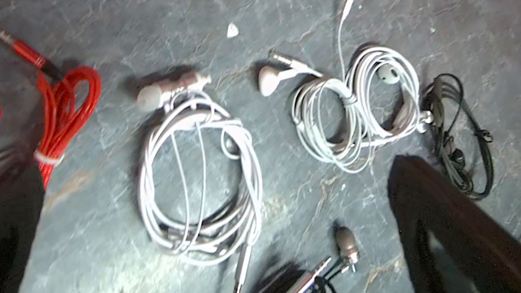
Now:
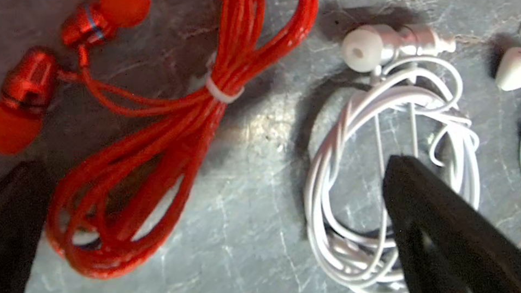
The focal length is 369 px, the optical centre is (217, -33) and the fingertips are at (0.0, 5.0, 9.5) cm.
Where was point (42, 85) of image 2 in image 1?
out of view
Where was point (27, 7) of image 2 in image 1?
out of view
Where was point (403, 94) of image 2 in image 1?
[185, 117]
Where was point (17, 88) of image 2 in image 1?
out of view
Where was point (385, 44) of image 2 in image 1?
[164, 91]
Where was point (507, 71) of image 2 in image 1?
[262, 84]
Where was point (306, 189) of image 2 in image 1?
[137, 200]
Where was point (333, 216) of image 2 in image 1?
[167, 217]
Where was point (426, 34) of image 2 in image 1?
[193, 77]
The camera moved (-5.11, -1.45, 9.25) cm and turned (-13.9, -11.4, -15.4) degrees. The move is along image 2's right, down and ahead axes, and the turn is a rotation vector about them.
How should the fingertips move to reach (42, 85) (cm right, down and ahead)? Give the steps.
Match in image 1: out of view, so can't triangulate
Depth by eye: about 9.0 cm
Right of the camera: about -4.2 cm
Down from the camera: about 2.7 cm
Offset = (right, down, depth) - fingertips = (-4.2, 2.7, 9.0) - (0.0, 5.0, 9.5) = (-4.2, -2.3, -0.5) cm
Between the fingers? no
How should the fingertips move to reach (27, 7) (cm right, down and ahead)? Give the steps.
Match in image 1: out of view, so can't triangulate
Depth by eye: about 9.5 cm
Right of the camera = (x - centre x) * depth / focal length = (27 - 217) * 9.5 / 369 = -4.9 cm
Down from the camera = (y - centre y) * depth / focal length = (7 - (-33)) * 9.5 / 369 = 1.0 cm
Offset = (right, down, depth) - fingertips = (-4.9, 1.0, 9.5) - (0.0, 5.0, 9.5) = (-4.9, -4.0, 0.0) cm
Between the fingers? no
